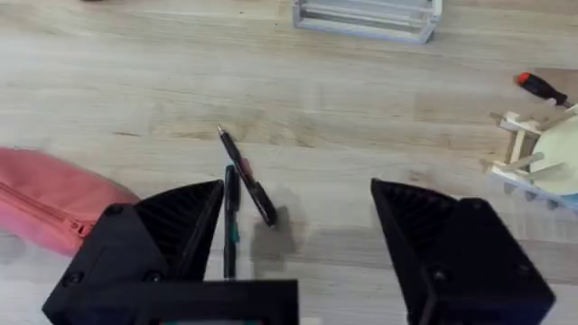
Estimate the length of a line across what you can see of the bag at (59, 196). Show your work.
True size ≈ 9.0 cm
Edges: (38, 245), (73, 165)
Apparent size = sqrt((73 - 38)^2 + (245 - 165)^2) = 87 px
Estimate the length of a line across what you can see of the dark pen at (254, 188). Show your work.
True size ≈ 14.1 cm
Edges: (219, 125), (275, 224)
Apparent size = sqrt((275 - 219)^2 + (224 - 125)^2) = 114 px
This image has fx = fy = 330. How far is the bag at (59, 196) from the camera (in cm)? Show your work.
Depth = focal length * true size / apparent size = 330 * 9.0 / 87 = 34.1 cm
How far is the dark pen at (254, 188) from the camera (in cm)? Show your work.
Depth = focal length * true size / apparent size = 330 * 14.1 / 114 = 40.8 cm
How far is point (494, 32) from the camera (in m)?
0.45
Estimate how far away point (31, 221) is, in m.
0.31
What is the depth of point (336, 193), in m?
0.39
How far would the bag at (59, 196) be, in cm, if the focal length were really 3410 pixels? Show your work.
Depth = focal length * true size / apparent size = 3410 * 9.0 / 87 = 352.8 cm
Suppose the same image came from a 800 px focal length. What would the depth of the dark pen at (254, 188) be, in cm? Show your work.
Depth = focal length * true size / apparent size = 800 * 14.1 / 114 = 98.9 cm
